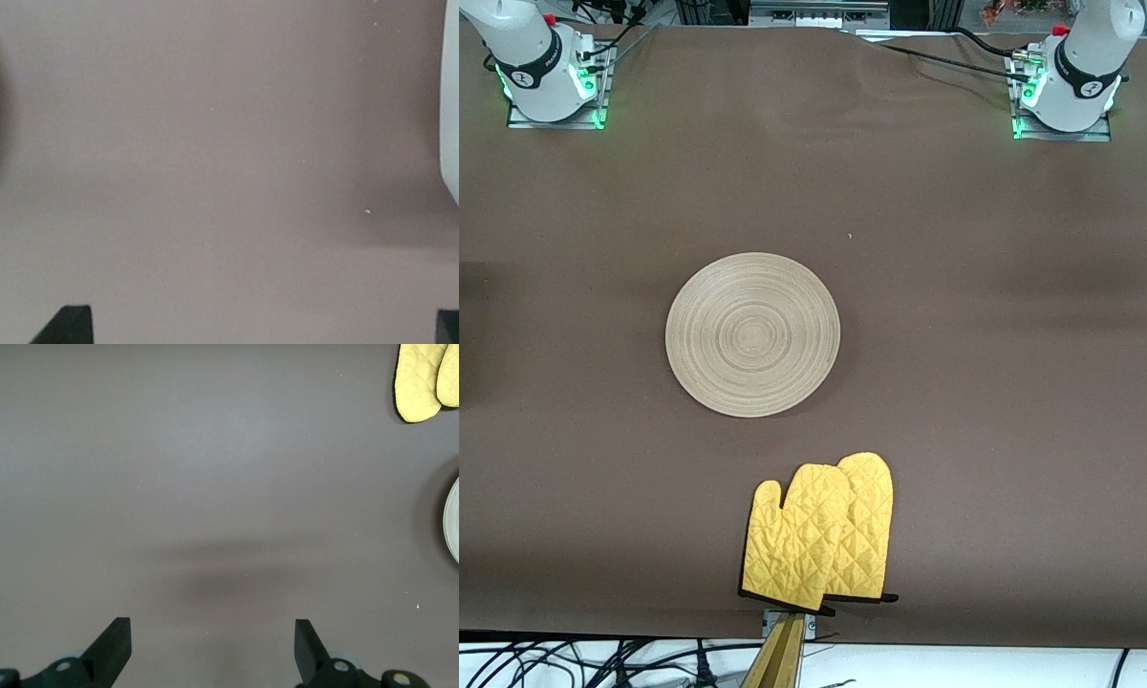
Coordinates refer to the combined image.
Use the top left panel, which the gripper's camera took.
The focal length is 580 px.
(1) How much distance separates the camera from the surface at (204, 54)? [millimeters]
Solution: About 518 millimeters.
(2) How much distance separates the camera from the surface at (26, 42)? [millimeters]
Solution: About 542 millimeters.
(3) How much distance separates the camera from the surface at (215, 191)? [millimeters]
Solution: About 561 millimeters.
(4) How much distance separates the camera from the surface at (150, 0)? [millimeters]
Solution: About 509 millimeters.
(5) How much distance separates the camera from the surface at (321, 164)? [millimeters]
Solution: About 536 millimeters.
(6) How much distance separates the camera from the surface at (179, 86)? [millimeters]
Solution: About 532 millimeters.
